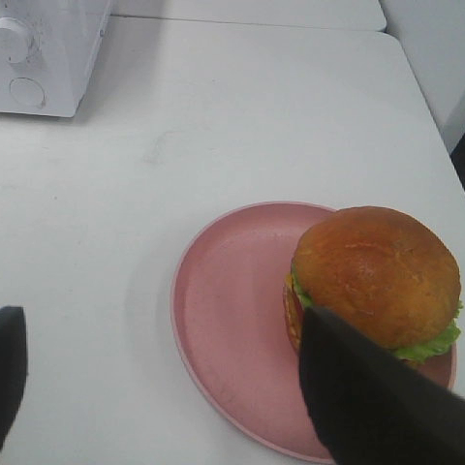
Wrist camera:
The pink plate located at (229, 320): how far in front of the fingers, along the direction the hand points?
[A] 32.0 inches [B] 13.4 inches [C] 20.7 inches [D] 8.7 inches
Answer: D
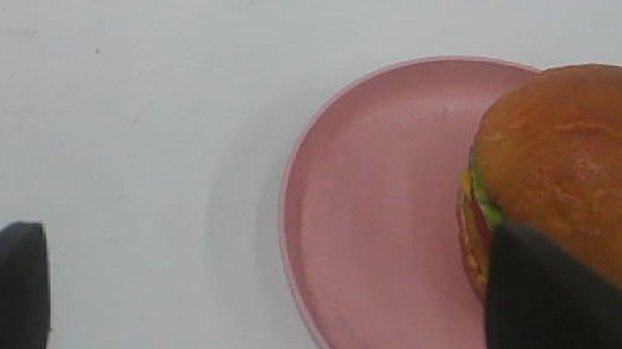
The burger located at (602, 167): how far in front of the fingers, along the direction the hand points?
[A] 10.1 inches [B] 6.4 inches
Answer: B
